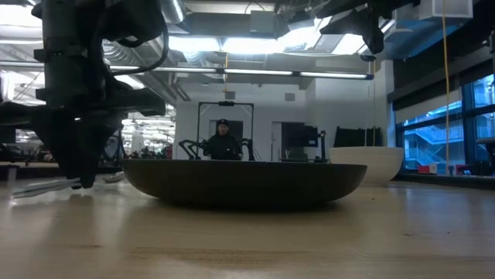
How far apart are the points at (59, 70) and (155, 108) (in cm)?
10.4
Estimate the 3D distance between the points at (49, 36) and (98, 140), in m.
0.118
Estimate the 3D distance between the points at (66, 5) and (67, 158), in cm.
16.1
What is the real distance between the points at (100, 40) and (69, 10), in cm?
3.8
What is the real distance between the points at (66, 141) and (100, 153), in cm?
3.4
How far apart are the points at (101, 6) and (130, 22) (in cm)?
2.8
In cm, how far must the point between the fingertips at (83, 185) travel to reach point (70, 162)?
2.9
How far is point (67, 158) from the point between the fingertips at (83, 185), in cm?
3.4
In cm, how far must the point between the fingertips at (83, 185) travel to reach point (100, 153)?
3.9
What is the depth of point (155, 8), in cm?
27.1
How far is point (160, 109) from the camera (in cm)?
28.2
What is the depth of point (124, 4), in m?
0.234
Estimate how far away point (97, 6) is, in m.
0.242
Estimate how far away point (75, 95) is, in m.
0.258
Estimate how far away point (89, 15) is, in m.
0.248
